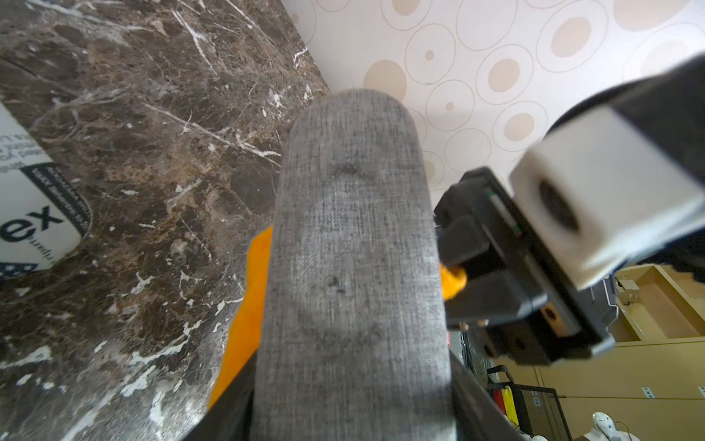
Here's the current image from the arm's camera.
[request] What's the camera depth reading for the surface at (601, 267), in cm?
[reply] 7.5
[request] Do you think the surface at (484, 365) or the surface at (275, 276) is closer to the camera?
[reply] surface at (275, 276)
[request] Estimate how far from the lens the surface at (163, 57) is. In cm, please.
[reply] 24.9
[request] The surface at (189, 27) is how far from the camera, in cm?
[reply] 28.6
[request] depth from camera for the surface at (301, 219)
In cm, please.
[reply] 8.4
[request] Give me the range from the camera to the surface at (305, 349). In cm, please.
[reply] 7.0
